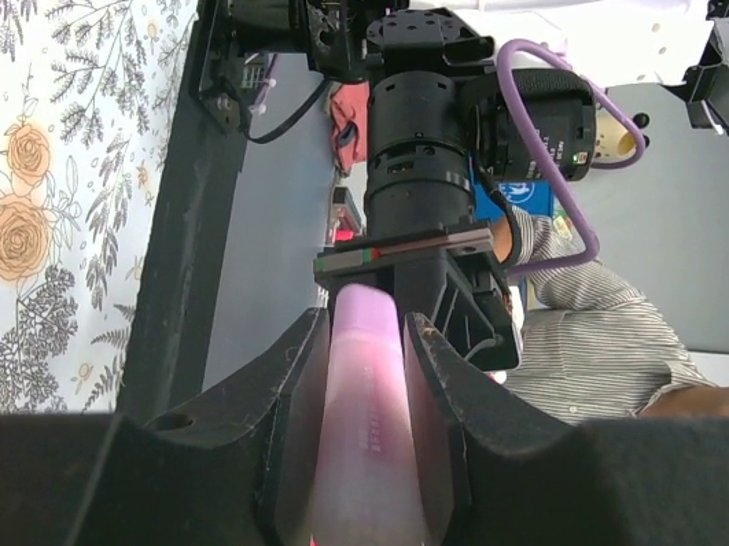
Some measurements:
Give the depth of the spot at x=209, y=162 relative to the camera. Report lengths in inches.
Roughly 17.6 in.
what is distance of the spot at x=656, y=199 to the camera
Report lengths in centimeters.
Roughly 253.6 cm.
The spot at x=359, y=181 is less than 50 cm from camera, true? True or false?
False.
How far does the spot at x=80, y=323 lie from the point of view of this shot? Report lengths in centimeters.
Roughly 30.3 cm.
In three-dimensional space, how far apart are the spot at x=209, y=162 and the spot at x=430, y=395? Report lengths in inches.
Roughly 15.8 in.
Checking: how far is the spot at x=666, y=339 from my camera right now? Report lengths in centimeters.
Roughly 102.5 cm.
